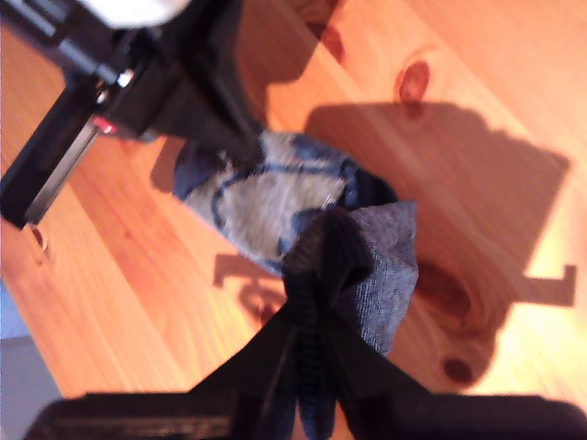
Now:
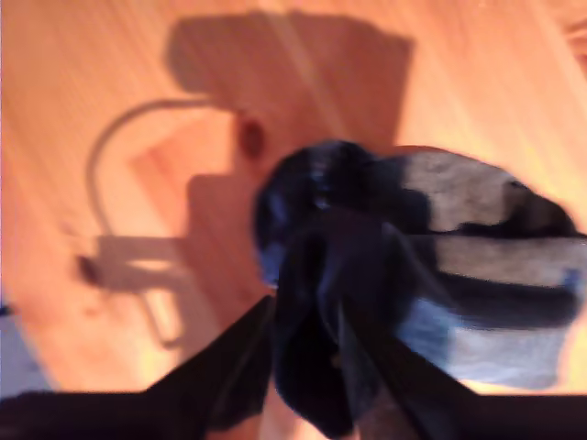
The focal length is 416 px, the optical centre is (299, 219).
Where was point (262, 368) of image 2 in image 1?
on the gripper
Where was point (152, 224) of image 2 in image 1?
[71, 194]
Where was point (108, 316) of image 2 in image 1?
[51, 261]
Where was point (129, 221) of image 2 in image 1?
[59, 195]
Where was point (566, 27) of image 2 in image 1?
[296, 7]
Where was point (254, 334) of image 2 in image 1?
on the gripper
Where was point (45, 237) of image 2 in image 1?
hidden
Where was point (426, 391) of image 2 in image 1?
on the gripper
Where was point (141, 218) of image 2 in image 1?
[65, 191]
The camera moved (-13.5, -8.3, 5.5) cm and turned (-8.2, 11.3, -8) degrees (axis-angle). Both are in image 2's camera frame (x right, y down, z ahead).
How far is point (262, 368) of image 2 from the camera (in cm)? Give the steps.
In image 1: it moves with the camera, so can't triangulate
Depth by eye ≈ 10.8 cm
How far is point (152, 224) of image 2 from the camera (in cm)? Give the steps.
In image 1: (71, 194)
Lens distortion: small
Corrected for the turn = (71, 194) rotated by (8.2, -11.3, 8) degrees = (-47, 81)
Shift in x = -47 − 152 = -199 px
Pixels from centre = -47 − 299 = -346 px
Depth = (focal length × move right − pixels from centre × move ahead) / shift = (416 × (-13.5) − (-346) × 5.5) / (-199) = (-5616 − (-1903)) / (-199) = -3713 / (-199) = 18.7 cm
